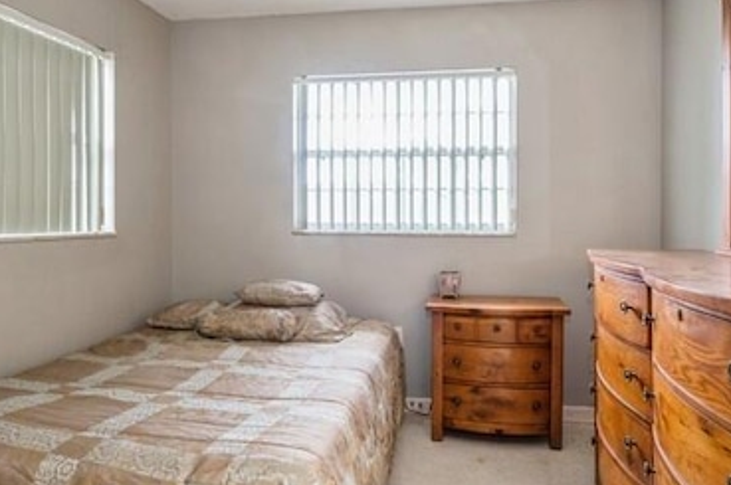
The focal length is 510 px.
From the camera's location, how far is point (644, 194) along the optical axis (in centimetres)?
304

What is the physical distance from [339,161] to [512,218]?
1.17 meters

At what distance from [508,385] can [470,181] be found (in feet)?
4.10

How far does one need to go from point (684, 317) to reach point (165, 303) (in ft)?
10.2

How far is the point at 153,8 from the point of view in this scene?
328cm

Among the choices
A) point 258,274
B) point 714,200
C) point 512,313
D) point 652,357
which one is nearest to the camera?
point 652,357

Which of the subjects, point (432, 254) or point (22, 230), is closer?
point (22, 230)

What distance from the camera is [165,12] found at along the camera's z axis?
11.0ft

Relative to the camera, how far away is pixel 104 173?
2.93 m

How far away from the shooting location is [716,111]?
2.29 metres

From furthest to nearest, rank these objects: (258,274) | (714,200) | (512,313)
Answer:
(258,274), (512,313), (714,200)

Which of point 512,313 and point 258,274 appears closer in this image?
point 512,313

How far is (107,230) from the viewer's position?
2.93m

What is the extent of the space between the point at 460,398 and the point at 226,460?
170 centimetres

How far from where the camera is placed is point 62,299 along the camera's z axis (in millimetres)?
2603

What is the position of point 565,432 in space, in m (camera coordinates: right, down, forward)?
(1.16, 1.09, 2.98)

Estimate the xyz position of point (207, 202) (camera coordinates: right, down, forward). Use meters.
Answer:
(-1.09, -0.28, 3.52)

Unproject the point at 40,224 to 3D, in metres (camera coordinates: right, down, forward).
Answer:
(-1.59, -0.09, 2.51)

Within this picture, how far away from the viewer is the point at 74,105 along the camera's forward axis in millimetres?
2718

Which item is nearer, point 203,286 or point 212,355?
point 212,355

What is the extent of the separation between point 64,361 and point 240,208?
1410 mm

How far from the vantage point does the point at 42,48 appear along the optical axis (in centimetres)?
248

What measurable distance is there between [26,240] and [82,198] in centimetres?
48
